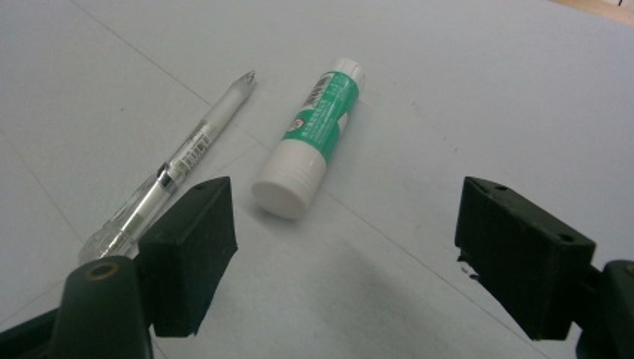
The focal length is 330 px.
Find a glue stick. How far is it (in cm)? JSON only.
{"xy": [284, 187], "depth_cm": 13.2}
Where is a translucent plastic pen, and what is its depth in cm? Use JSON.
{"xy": [111, 243], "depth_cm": 13.8}
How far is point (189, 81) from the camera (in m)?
0.21
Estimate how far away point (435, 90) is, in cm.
21.0
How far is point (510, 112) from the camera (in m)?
0.20
